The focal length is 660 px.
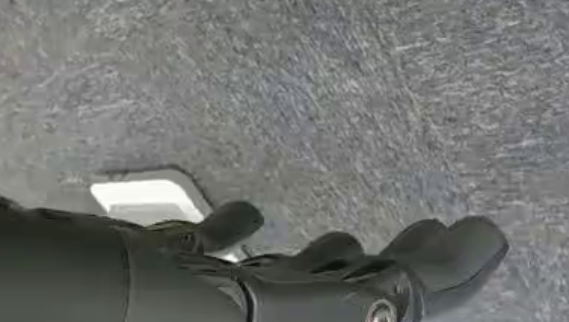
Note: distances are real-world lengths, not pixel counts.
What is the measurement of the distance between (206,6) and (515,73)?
44.6 centimetres

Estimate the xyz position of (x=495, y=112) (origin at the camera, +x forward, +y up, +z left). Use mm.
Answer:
(843, 64, -279)

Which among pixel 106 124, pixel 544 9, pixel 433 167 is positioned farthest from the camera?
pixel 106 124

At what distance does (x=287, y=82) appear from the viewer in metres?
0.980

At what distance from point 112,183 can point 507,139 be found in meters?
0.834

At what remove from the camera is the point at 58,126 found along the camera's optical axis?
1.367 m

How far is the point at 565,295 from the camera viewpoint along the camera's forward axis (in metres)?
1.023

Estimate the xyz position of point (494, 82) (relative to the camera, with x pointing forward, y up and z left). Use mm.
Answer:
(813, 100, -267)

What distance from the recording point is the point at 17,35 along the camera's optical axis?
1.214 meters

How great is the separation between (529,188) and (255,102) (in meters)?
0.434

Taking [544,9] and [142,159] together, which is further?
[142,159]

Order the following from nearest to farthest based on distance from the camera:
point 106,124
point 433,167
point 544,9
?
point 544,9
point 433,167
point 106,124

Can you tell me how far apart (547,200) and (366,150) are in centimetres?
27.4

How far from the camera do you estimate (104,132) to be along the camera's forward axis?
51.19 inches

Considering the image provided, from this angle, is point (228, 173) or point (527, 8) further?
point (228, 173)

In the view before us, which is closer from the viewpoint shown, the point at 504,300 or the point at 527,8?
the point at 527,8

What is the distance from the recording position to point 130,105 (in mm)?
1197

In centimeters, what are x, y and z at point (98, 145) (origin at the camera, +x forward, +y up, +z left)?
(134.3, 3.2, 37.2)

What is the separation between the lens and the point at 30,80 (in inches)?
51.09

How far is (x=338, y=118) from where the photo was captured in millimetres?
982

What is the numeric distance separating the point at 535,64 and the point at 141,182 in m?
0.817

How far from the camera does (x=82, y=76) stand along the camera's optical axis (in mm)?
1206

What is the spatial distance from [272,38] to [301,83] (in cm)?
8.1
